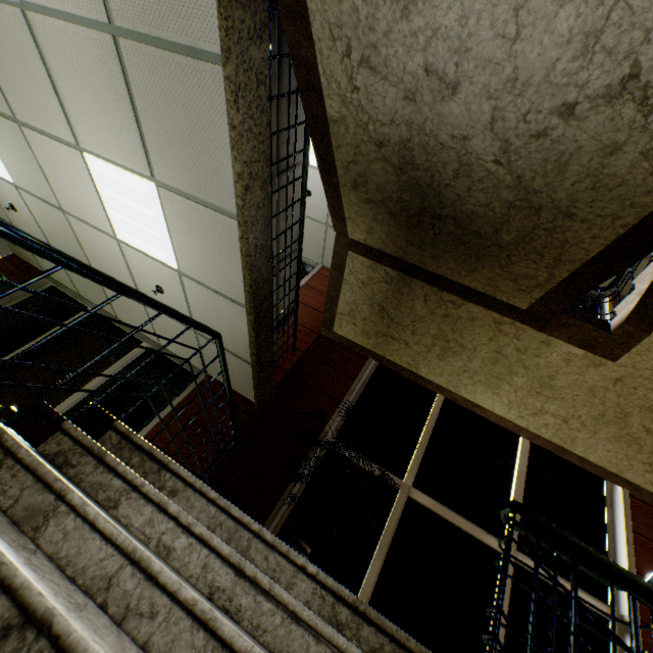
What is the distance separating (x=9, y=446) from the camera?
131cm

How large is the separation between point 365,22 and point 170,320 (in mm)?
3966

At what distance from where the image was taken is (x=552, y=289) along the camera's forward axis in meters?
3.09

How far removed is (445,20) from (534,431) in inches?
198

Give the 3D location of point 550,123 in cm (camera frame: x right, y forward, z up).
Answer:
(123, 179, 111)

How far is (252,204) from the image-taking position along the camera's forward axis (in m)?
2.44

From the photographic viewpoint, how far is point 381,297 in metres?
4.70

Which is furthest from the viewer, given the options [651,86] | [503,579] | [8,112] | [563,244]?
[8,112]

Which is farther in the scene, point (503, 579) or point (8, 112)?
point (8, 112)

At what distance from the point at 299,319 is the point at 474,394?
10.5 feet

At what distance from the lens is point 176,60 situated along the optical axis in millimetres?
2055

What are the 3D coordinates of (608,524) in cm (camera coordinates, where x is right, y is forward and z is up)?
(380, 439, -267)

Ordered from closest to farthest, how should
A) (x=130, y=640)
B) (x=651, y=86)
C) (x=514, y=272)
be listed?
(x=130, y=640), (x=651, y=86), (x=514, y=272)

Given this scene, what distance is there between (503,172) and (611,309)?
7.33 meters

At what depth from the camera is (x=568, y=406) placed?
13.8 feet

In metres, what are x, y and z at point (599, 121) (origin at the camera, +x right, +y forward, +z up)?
(1.39, 1.67, 1.04)

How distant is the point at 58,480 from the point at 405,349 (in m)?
4.45

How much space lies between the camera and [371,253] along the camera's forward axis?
14.2ft

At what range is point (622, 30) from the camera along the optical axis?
4.37 feet

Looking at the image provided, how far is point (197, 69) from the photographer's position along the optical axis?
6.62ft

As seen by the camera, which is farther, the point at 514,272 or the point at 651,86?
the point at 514,272

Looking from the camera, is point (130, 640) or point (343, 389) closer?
point (130, 640)

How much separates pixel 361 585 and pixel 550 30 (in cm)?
481
